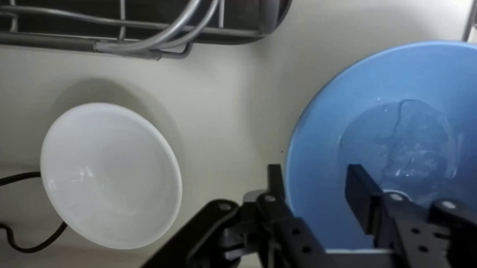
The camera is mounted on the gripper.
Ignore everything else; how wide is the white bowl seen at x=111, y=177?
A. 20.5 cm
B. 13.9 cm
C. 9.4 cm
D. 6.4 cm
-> B.
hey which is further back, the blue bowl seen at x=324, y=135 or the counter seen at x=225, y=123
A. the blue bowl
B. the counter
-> B.
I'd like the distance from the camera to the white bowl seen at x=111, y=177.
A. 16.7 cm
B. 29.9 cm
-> B.
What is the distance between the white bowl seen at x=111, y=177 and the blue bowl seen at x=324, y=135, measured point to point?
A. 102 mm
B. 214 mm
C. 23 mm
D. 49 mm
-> B.
